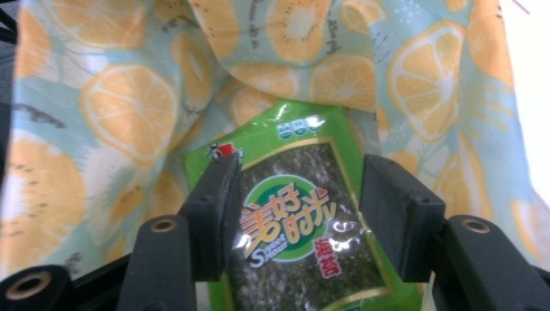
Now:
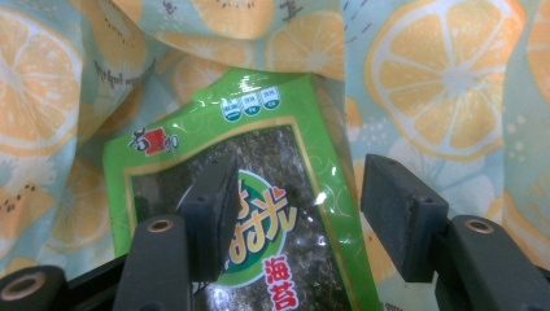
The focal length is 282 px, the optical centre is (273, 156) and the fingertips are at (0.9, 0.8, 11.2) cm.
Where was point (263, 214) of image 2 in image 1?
[311, 207]
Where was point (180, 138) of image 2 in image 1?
[245, 150]
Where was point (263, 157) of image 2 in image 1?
[310, 166]
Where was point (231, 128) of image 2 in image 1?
[284, 145]
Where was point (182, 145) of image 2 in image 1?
[246, 156]
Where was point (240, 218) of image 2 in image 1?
[293, 210]
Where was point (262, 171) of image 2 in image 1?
[309, 176]
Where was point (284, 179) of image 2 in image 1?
[326, 182]
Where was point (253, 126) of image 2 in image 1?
[301, 143]
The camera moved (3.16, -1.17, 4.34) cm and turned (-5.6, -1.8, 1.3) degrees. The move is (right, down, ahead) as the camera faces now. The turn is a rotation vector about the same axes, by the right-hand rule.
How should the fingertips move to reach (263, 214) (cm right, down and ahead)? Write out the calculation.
Match in image 1: (311, 207)
Lens distortion: small
With the camera's turn undone = (311, 207) rotated by (5.6, 1.8, -1.3) degrees = (320, 178)
Disparity in x = 320 - 263 = 57 px
Pixels from centre = 320 - 273 = 47 px
Depth = (focal length * move right - pixels from centre * move ahead) / disparity = (282 * 3.16 - 47 * 4.34) / 57 = (891.12 - 203.98) / 57 = 687.14 / 57 = 12.1 cm
Right of the camera = (x - centre x) * depth / focal length = (263 - 273) * 12.1 / 282 = -0.4 cm
Down from the camera = (y - centre y) * depth / focal length = (214 - 156) * 12.1 / 282 = 2.5 cm
Offset = (right, down, depth) - fingertips = (-0.4, 2.5, 12.1) - (0.9, 0.8, 11.2) = (-1.3, 1.7, 0.9) cm
If I closed now, would that point be between the fingertips? no
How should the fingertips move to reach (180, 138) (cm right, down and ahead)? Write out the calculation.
Match in image 1: (245, 150)
Lens distortion: small
With the camera's turn undone = (245, 150) rotated by (5.6, 1.8, -1.3) degrees = (253, 123)
Disparity in x = 253 - 180 = 73 px
Pixels from centre = 253 - 273 = -20 px
Depth = (focal length * move right - pixels from centre * move ahead) / disparity = (282 * 3.16 - (-20) * 4.34) / 73 = (891.12 - (-86.8)) / 73 = 977.92 / 73 = 13.4 cm
Right of the camera = (x - centre x) * depth / focal length = (180 - 273) * 13.4 / 282 = -4.4 cm
Down from the camera = (y - centre y) * depth / focal length = (138 - 156) * 13.4 / 282 = -0.9 cm
Offset = (right, down, depth) - fingertips = (-4.4, -0.9, 13.4) - (0.9, 0.8, 11.2) = (-5.3, -1.7, 2.2) cm
If I closed now, would that point be between the fingertips? no
